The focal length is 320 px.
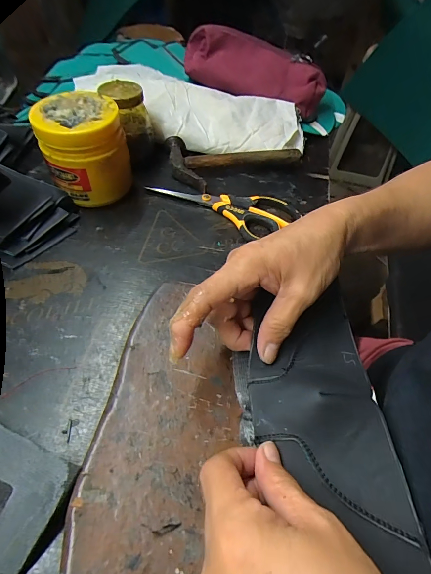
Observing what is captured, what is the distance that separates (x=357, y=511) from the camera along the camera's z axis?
0.605 feet

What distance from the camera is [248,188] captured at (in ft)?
1.482

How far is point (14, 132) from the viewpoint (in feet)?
1.546

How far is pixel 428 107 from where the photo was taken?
1625mm

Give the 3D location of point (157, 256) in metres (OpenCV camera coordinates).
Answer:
(-0.065, -0.034, 0.358)

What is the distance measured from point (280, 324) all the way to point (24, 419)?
8.10 inches

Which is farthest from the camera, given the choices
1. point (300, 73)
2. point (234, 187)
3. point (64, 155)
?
point (300, 73)

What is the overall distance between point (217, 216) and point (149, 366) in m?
0.218

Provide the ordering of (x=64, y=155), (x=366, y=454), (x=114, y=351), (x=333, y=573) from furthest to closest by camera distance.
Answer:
(x=64, y=155)
(x=114, y=351)
(x=366, y=454)
(x=333, y=573)

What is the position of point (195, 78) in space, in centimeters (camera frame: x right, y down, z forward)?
(-3.3, -34.4, 53.0)

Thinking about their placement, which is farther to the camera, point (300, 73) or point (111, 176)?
point (300, 73)

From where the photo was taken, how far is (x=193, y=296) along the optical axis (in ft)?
0.702

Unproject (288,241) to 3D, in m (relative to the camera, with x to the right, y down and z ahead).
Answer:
(0.052, -0.032, 0.226)

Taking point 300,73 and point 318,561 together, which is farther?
point 300,73

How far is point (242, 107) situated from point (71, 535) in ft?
1.765

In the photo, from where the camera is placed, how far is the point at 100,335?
0.294 metres

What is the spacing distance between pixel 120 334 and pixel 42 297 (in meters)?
0.092

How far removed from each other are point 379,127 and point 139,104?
5.654ft

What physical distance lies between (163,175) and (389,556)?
1.463 feet

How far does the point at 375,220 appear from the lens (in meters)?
0.258

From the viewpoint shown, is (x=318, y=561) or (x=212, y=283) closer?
(x=318, y=561)

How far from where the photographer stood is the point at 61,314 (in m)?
0.304

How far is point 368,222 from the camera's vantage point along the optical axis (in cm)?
25.4
